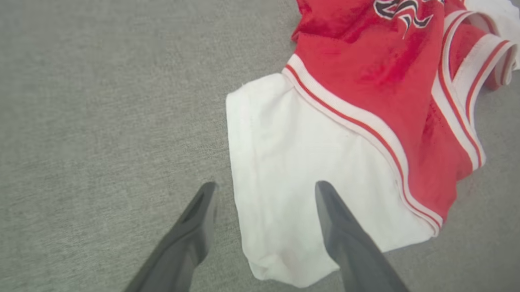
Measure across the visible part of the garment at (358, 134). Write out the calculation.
True span ≈ 16.0 cm
Edges: (260, 79), (455, 190)
Span in the image = √((455 − 260)² + (190 − 79)²) = 224 px
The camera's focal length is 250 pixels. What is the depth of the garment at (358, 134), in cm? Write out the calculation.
Distance from the camera = focal length × true span / span in the image = 250 × 16.0 / 224 = 17.9 cm
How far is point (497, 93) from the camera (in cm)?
22.4
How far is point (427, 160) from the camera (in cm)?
17.5
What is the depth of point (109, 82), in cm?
17.4
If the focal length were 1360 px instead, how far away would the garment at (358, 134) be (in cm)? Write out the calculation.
Distance from the camera = focal length × true span / span in the image = 1360 × 16.0 / 224 = 97.1 cm
